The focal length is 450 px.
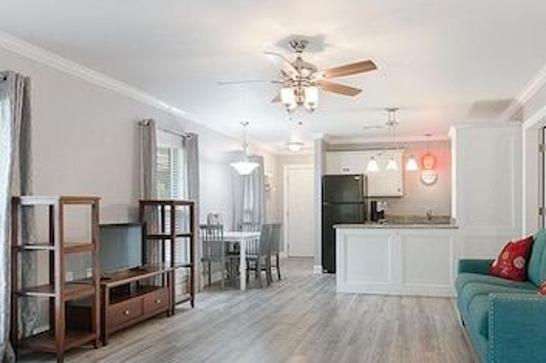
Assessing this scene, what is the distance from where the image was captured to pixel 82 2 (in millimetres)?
3102

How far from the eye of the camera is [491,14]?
10.3 feet

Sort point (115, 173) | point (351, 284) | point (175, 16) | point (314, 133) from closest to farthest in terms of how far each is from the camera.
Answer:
1. point (175, 16)
2. point (115, 173)
3. point (351, 284)
4. point (314, 133)

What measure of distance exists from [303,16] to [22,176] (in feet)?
8.42

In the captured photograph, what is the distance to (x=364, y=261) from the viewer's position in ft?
19.7

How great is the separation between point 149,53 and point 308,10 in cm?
161

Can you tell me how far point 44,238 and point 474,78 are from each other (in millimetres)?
4439

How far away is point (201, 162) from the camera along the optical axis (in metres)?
6.92

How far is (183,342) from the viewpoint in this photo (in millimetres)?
3959

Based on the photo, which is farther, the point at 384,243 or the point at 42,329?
the point at 384,243

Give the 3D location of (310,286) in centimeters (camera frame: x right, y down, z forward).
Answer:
(57, 159, 664)

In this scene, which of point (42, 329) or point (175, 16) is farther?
point (42, 329)

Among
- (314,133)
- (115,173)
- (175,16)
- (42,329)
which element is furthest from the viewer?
(314,133)

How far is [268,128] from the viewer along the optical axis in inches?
297

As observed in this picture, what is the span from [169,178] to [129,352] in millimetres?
2920

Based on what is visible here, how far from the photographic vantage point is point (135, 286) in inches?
194

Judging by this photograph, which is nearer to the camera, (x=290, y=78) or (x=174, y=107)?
(x=290, y=78)

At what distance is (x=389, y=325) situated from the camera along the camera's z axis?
4.35 metres

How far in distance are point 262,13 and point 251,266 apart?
5.20 meters

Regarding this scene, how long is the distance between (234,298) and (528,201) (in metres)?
3.83

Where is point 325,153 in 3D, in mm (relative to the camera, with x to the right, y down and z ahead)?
(1038, -517, 8702)

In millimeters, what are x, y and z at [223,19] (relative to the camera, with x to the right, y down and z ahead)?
(-335, -1129, 3277)

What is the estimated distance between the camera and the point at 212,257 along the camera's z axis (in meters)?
6.74
